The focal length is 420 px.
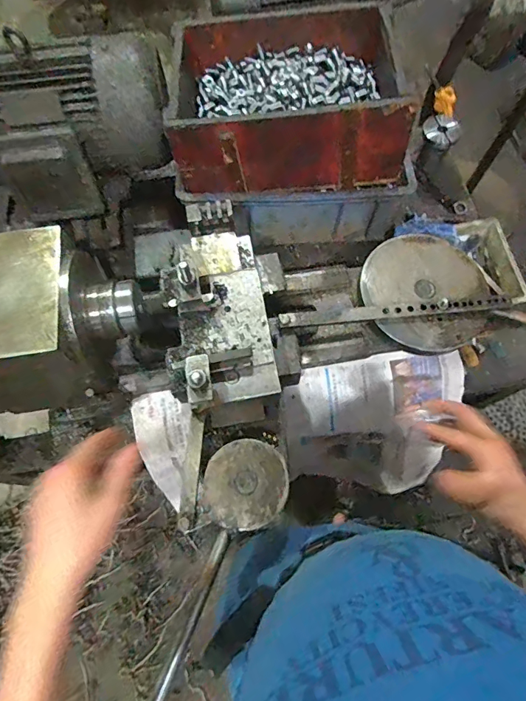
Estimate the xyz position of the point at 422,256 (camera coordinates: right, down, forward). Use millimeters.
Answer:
(246, -145, 646)

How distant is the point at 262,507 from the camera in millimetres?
503

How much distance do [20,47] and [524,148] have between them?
1906mm

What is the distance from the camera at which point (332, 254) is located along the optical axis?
815 mm

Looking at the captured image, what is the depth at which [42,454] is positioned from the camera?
715mm

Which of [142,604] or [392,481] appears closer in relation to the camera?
[392,481]

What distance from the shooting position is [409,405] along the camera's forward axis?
0.706 metres

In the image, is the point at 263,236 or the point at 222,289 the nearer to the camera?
the point at 222,289

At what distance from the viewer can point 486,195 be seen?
6.015 ft

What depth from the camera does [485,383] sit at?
2.395ft

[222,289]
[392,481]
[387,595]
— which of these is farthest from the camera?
[392,481]

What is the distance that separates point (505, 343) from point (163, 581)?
1.131 metres

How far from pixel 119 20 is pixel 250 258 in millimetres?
937

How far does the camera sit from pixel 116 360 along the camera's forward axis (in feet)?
2.027

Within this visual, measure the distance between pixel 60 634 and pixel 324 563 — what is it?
21.5 centimetres

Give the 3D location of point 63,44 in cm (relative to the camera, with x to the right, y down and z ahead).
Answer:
(-28.4, -43.6, 59.0)

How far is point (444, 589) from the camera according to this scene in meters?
0.291

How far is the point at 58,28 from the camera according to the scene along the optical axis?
109.3 cm

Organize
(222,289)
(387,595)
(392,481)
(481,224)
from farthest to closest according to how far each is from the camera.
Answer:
(392,481) > (481,224) > (222,289) > (387,595)

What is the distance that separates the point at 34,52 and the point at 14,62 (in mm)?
31

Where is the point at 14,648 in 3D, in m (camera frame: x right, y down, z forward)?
(-0.170, 0.203, 0.303)

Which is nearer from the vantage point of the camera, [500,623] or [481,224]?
[500,623]

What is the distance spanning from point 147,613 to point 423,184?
52.46 inches
